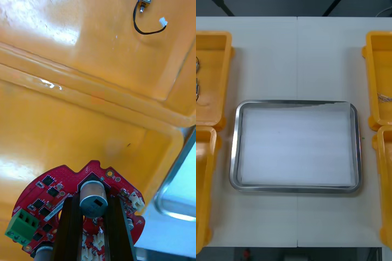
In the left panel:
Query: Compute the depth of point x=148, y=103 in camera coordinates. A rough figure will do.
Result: About 0.18 m.
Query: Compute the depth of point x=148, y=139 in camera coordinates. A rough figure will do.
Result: About 0.26 m.
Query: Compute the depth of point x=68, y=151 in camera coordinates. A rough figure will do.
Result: About 0.27 m.
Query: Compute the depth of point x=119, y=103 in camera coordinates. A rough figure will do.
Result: About 0.18 m.
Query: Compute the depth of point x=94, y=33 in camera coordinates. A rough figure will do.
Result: About 0.22 m.
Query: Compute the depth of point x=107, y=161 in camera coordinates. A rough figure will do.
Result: About 0.28 m.
